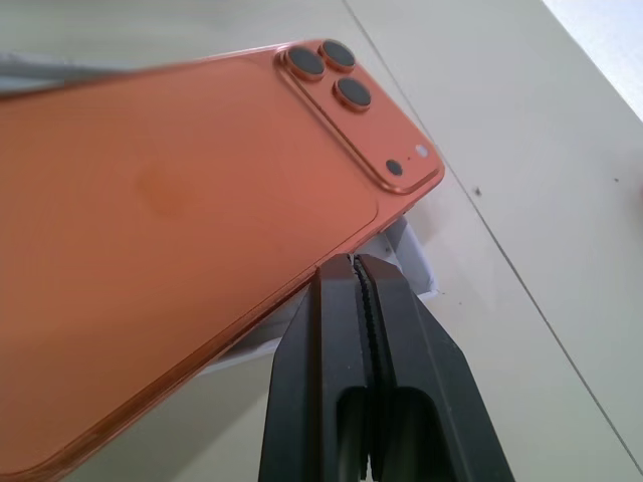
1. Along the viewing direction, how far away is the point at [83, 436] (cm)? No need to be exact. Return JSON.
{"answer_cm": 7}
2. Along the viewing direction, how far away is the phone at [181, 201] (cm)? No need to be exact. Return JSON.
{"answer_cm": 10}
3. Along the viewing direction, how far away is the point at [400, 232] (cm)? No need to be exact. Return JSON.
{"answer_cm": 15}
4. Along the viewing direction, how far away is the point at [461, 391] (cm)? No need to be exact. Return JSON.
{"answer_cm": 6}
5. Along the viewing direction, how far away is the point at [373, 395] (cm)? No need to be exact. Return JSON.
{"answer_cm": 6}
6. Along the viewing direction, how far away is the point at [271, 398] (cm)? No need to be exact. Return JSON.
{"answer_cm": 6}
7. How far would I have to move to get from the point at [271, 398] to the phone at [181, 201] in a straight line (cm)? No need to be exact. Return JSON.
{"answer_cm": 6}
